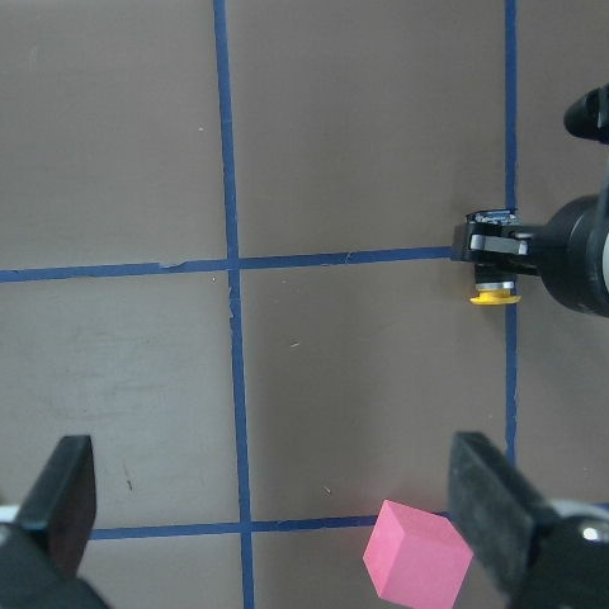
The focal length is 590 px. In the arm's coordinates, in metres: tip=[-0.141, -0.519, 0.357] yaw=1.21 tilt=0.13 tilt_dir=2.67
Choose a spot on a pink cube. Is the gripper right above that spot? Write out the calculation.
Pink cube: pixel (416, 555)
Going straight down, the gripper lands at: (246, 314)
Error right in the picture ≈ 0.130 m
Error up in the picture ≈ -0.183 m
Picture right, in the arm's axes = (cos(yaw), sin(yaw)) = (cos(1.21), sin(1.21)) = (0.353, 0.936)
Picture up, in the arm's axes = (-sin(yaw), cos(yaw)) = (-0.936, 0.353)
Move = error right · picture right + error up · picture up = 0.130 · (0.353, 0.936) + (-0.183) · (-0.936, 0.353) = (0.217, 0.057) m
Target = tip + move = (-0.141, -0.519) + (0.217, 0.057) = (0.076, -0.462) m
Length of the move = √(0.217² + 0.057²) = 0.224 m
Lined up (within 0.02 m)? 0.224 ≥ 0.02, so no
